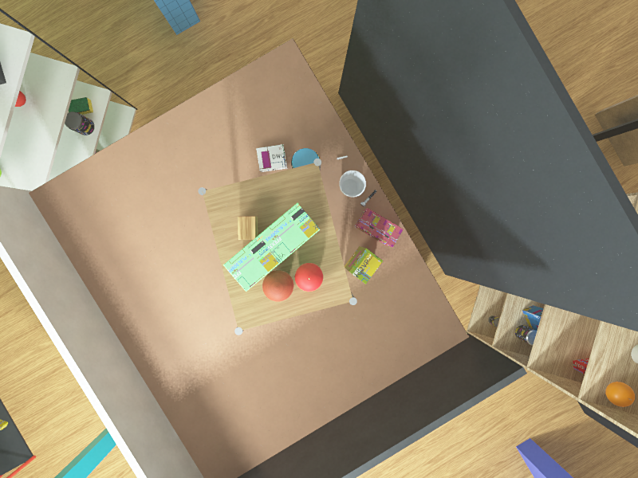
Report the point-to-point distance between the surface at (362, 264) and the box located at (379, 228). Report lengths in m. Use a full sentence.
As the crow flies, the surface at (362, 264) to the box located at (379, 228) is 0.15m.
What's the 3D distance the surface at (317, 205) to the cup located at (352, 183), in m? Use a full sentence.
The 3D distance between the surface at (317, 205) and the cup located at (352, 183) comes to 0.48m.
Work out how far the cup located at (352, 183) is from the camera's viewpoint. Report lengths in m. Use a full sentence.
The cup located at (352, 183) is at a depth of 1.33m.
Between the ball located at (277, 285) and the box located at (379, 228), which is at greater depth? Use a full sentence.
For the ball located at (277, 285) versus the box located at (379, 228), the deeper object is the box.
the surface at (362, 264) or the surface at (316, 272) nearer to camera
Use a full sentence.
Measured from the camera, the closer of the surface at (362, 264) and the surface at (316, 272) is the surface at (316, 272).
